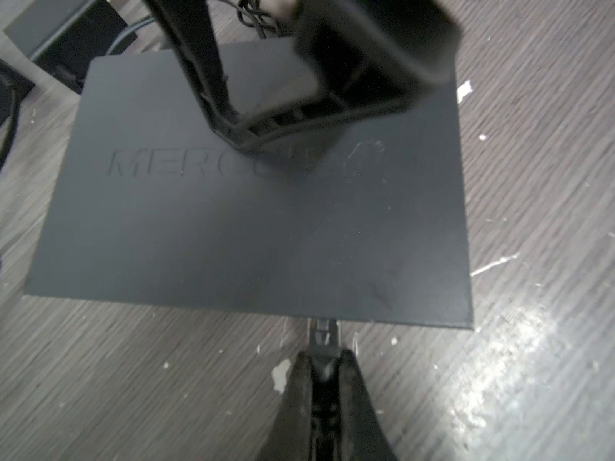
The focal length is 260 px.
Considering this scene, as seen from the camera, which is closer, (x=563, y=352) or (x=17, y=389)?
(x=563, y=352)

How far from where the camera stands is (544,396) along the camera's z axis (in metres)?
0.079

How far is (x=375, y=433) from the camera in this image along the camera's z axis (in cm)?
6.1

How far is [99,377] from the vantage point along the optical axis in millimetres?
112

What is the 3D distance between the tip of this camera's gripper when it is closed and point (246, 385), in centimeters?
2.8

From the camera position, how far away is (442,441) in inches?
3.24

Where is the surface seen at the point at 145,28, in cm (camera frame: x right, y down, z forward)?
(-9.3, -10.9, 15.1)

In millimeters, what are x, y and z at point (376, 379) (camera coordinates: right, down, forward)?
(24, 48, 90)

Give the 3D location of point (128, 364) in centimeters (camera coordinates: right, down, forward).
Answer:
(-7.1, 5.0, 11.0)

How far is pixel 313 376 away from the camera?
0.083m

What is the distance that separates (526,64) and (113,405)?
0.692 feet

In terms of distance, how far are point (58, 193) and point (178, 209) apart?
0.185 ft

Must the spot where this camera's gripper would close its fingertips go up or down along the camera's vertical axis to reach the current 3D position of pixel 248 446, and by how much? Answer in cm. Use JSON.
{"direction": "down", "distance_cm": 2.3}

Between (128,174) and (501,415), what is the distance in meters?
0.158

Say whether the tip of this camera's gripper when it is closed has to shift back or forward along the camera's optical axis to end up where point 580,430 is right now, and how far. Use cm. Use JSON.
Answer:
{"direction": "back", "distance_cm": 2.0}

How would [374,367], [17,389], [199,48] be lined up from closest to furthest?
[199,48], [374,367], [17,389]

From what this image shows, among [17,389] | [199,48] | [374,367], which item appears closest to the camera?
[199,48]

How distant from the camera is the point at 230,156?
0.332 feet

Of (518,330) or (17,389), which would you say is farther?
(17,389)

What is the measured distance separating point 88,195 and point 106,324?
5.1 cm

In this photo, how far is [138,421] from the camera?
10.5cm

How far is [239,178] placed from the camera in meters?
0.098

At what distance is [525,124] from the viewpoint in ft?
0.314

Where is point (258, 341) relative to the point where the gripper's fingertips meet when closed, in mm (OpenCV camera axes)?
(-23, -8, 5)

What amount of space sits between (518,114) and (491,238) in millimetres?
50

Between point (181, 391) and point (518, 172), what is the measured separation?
15.0 centimetres

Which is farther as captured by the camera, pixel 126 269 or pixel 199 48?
pixel 126 269
